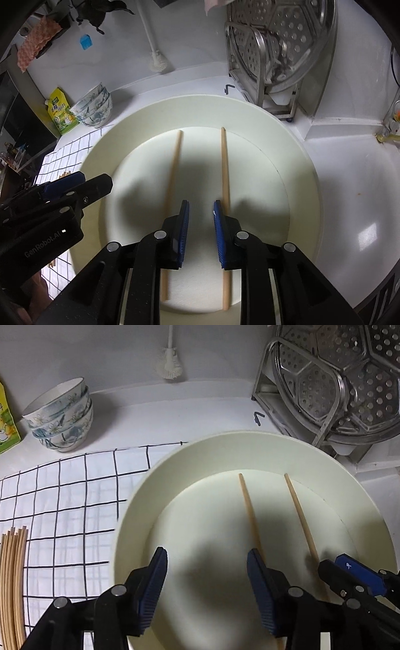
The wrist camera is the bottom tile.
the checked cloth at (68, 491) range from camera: 10 inches
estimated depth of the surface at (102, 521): 9 inches
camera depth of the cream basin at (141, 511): 7 inches
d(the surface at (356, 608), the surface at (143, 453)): 11 inches
